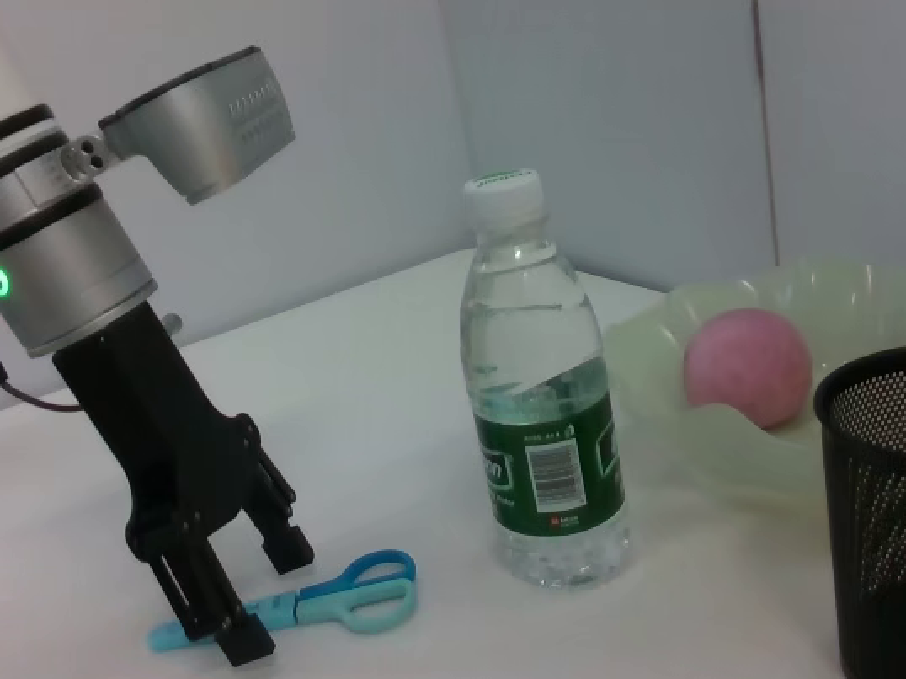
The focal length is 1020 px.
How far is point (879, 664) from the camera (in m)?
0.336
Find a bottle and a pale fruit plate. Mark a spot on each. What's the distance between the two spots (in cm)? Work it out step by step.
Bottle: at (534, 364), depth ≈ 41.1 cm
Pale fruit plate: at (852, 310), depth ≈ 56.7 cm
Difference across the image ≈ 19.1 cm
Depth difference = 56.7 − 41.1 = 15.6 cm
Total distance = √(difference across the image² + depth difference²) = √(19.1² + 15.6²) = 24.7 cm
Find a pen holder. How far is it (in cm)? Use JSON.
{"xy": [893, 408], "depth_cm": 36.4}
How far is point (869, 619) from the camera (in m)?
0.333
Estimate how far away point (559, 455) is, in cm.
41.8
